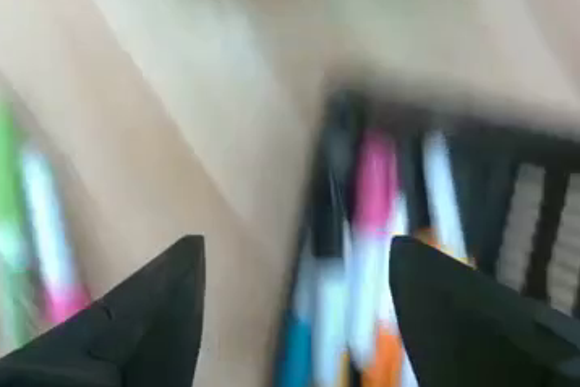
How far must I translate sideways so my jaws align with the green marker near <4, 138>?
Left 0.103m
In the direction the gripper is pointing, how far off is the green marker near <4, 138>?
Around 0.089m
